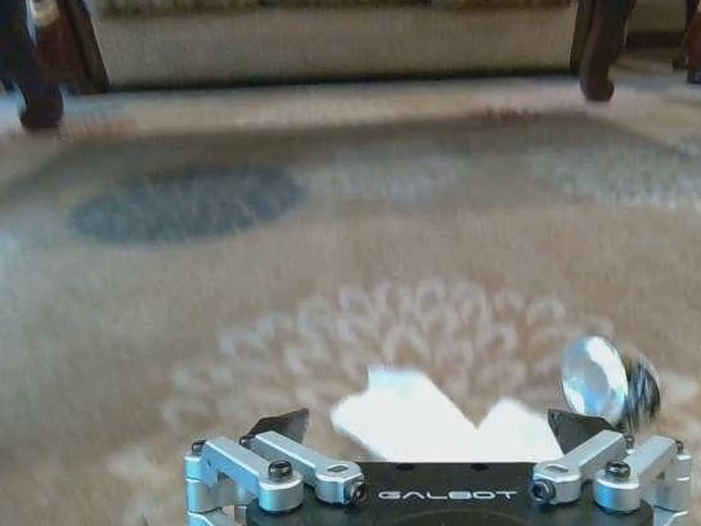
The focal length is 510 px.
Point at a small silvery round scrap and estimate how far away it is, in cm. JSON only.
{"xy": [610, 383], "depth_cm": 35.6}
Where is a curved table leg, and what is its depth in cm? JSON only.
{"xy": [596, 84], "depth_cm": 147.8}
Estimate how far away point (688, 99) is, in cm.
151.0
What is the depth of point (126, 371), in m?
0.45
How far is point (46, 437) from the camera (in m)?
0.39
